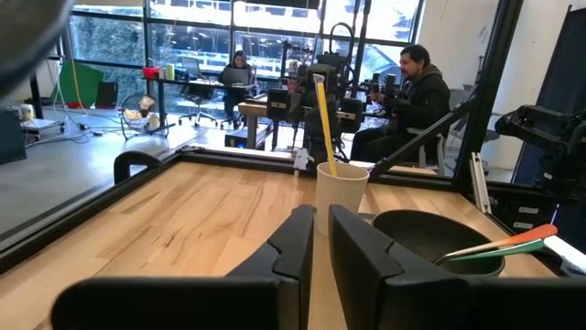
Tell me how much farther the gripper must advance to line up with the bowl near (428, 233). (in centimetres) Format: JSON
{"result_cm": 26}
in gripper frame, up/down to the spoon near (546, 230) in centimetres? Format: JSON Use signs: + is up.
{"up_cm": -12}
Relative to my gripper, is the white cup near (341, 189) on the left or the right? Format: JSON
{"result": "right"}
left/right + up/down from the gripper's centerline to the bowl near (428, 233)
(in centimetres) Format: JSON Use signs: + is right and up.
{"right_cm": 18, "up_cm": -17}
What distance along the pointing axis separates the jaws from the white cup near (341, 189) in centimetres? Format: JSON
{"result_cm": 32}
The spoon near (546, 230) is to the right of the end effector, true? Format: JSON
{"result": true}
What is the remaining forward travel for the fingers to reach the spoon near (546, 230) in centimetres? Format: JSON
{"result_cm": 19}
